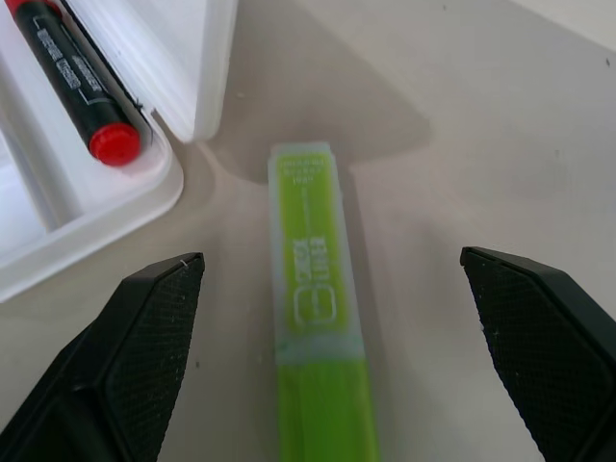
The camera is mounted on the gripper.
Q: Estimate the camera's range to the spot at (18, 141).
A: 0.150 meters
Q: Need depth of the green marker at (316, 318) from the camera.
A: 0.107 meters
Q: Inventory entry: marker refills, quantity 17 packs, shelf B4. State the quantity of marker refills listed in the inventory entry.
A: The entry lists 17 packs of marker refills.
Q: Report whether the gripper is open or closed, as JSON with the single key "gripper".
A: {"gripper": "open"}
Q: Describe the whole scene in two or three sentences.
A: A long green object with printing on its paler upper part lies on a light greyish surface, between two black gripper fingers. At the upper left is an open white plastic case holding a black marker-like item with a red end.
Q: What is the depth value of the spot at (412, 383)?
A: 0.111 meters
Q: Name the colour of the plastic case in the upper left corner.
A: White.
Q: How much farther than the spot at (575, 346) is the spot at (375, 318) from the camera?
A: 0.060 meters
